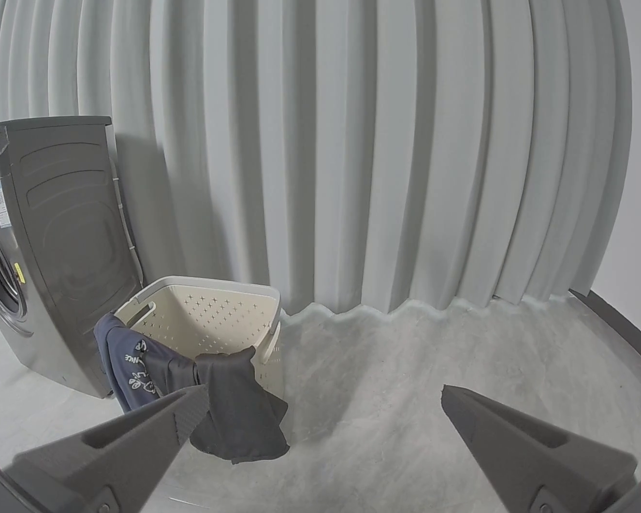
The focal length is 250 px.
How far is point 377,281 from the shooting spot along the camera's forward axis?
100.9 cm

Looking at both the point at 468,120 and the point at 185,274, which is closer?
the point at 468,120

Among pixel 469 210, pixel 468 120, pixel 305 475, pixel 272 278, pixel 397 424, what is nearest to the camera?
pixel 305 475

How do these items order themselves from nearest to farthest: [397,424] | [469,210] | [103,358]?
[103,358] → [397,424] → [469,210]

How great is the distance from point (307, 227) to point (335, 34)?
0.670m

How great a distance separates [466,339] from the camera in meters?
0.896

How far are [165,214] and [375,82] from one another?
0.906m

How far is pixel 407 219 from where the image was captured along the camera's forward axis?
34.51 inches

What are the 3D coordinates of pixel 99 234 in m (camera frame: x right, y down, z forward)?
(-0.685, -0.072, 0.621)

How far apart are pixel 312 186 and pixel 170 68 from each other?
2.131 ft

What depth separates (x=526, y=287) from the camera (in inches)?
39.32

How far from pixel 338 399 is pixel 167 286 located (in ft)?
1.947

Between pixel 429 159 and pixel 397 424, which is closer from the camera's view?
pixel 397 424

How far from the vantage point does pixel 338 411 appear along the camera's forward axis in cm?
64.6

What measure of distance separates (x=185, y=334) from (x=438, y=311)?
1.016 metres

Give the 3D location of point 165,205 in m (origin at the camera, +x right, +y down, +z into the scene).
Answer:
(-0.591, -0.196, 0.858)

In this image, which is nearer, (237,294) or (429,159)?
(237,294)

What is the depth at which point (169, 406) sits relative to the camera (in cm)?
7.3

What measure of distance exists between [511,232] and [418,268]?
420 mm

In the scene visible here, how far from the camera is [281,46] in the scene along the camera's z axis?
0.627 metres

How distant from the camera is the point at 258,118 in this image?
2.561 ft

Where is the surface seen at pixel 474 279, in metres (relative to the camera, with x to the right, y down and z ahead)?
(0.697, 0.103, 1.028)

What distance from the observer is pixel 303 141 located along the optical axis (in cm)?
79.1
